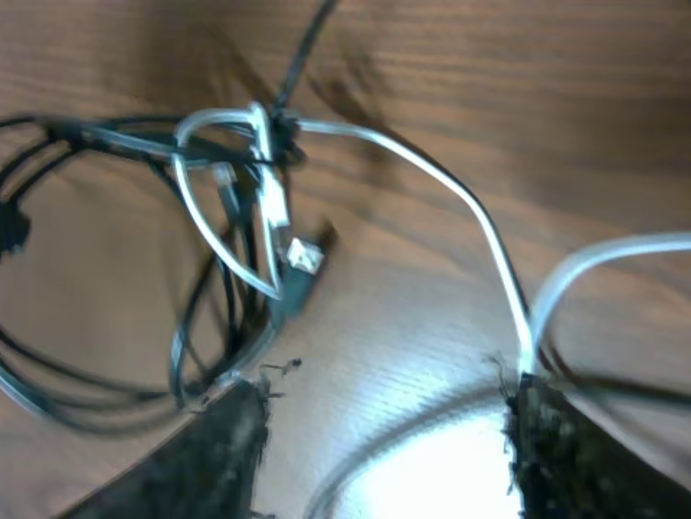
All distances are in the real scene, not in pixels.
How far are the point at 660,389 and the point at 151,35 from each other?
31.2 cm

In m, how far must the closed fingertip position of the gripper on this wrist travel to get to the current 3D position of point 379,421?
0.125

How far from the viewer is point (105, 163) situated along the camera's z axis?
30.0cm

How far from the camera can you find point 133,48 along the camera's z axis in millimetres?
287

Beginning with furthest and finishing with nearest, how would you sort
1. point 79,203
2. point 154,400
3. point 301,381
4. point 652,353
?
point 79,203
point 154,400
point 301,381
point 652,353

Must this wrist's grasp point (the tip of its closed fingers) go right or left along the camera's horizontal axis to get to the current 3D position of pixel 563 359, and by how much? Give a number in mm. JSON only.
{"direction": "right", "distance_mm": 78}

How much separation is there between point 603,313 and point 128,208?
0.863ft

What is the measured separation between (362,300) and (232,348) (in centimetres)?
8.3

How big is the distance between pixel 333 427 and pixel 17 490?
281 millimetres

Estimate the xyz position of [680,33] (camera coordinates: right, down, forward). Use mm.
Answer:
(117, -79, 155)

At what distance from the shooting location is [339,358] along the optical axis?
22.3cm

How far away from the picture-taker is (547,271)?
17.7cm

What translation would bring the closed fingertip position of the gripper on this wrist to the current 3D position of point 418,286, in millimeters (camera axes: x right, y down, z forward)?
(26, -23, 108)

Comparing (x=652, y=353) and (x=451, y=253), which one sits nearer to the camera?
(x=652, y=353)

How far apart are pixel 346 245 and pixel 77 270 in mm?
201

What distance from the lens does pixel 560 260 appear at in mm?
175

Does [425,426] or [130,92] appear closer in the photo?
[425,426]

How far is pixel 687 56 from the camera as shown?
154mm

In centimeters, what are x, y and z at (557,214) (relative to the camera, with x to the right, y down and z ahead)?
(8.2, -1.7, 17.5)

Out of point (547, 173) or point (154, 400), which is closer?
point (547, 173)

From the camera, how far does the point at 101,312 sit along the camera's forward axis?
0.305 metres

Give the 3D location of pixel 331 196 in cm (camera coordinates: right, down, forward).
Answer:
(-0.6, -3.0, 22.3)

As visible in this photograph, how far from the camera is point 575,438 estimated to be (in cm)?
7.9

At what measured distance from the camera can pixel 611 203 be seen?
16.6 cm

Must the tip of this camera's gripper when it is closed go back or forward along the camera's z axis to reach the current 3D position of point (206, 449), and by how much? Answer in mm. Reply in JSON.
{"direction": "back", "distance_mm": 17}

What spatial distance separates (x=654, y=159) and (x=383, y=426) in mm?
154

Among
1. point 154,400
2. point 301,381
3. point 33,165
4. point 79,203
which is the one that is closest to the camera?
point 301,381
